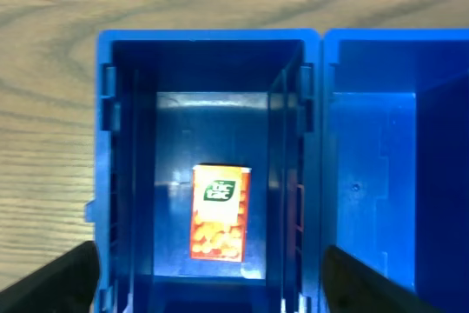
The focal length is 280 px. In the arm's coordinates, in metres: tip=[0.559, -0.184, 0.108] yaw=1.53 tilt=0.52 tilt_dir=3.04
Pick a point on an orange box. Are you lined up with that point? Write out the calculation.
Orange box: pixel (221, 181)
Going straight down, the gripper lands at: (207, 226)
Error right in the picture ~ 0.007 m
Error up in the picture ~ 0.025 m
Picture right, in the arm's axes = (cos(yaw), sin(yaw)) = (cos(1.53), sin(1.53)) = (0.041, 0.999)
Picture up, in the arm's axes = (-sin(yaw), cos(yaw)) = (-0.999, 0.041)
Move = error right * picture right + error up * picture up = 0.007 * (0.041, 0.999) + 0.025 * (-0.999, 0.041) = (-0.025, 0.008) m
Target = tip + move = (0.559, -0.184) + (-0.025, 0.008) = (0.534, -0.176) m
Length of the move = sqrt((-0.025)**2 + 0.008**2) = 0.026 m
Lined up (within 0.02 m)? 0.026 >= 0.02, so no
